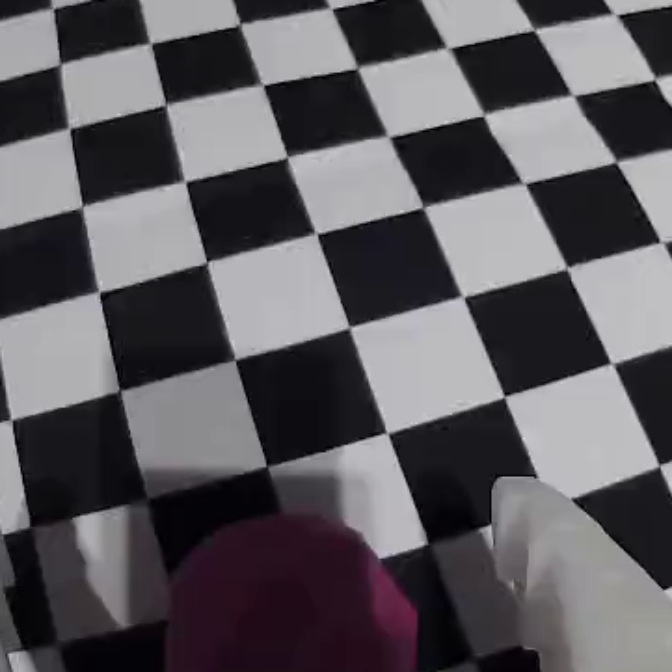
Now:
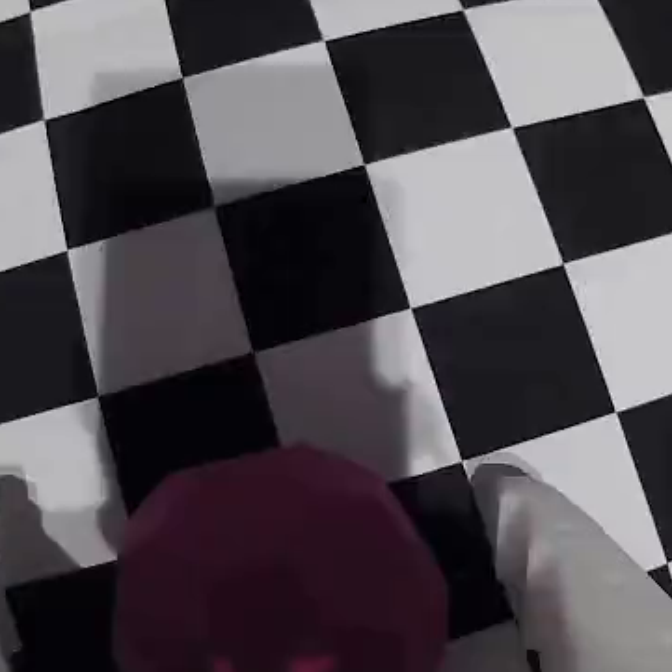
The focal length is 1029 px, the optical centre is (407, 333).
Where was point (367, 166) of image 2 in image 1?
[352, 329]
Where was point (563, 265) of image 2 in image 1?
[504, 398]
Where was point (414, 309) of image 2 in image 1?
[390, 435]
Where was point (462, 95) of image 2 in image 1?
[424, 274]
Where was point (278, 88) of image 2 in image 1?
[281, 271]
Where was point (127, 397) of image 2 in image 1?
[171, 499]
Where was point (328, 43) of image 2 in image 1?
[320, 236]
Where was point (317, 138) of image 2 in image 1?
[312, 307]
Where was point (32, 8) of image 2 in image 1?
[84, 204]
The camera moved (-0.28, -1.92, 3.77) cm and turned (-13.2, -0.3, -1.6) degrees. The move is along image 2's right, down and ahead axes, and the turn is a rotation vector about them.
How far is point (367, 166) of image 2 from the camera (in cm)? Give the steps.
Match in image 1: (352, 329)
Lens distortion: small
Corrected for the turn = (352, 329) rotated by (13.2, 0.3, 1.6) degrees = (359, 86)
Shift in y = 86 − 166 = -80 px
Pixels from centre = 86 − 333 = -247 px
Depth = (focal length × move down − pixels from centre × move ahead) / shift = (1029 × (-1.92) − (-247) × 3.77) / (-80) = (-1975.68 − (-931.19)) / (-80) = -1044.49 / (-80) = 13.1 cm
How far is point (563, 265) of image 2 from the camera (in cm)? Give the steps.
Match in image 1: (504, 398)
Lens distortion: small
Corrected for the turn = (504, 398) rotated by (13.2, 0.3, 1.6) degrees = (512, 162)
Shift in y = 162 − 265 = -103 px
Pixels from centre = 162 − 333 = -171 px
Depth = (focal length × move down − pixels from centre × move ahead) / shift = (1029 × (-1.92) − (-171) × 3.77) / (-103) = (-1975.68 − (-644.67)) / (-103) = -1331.01 / (-103) = 12.9 cm
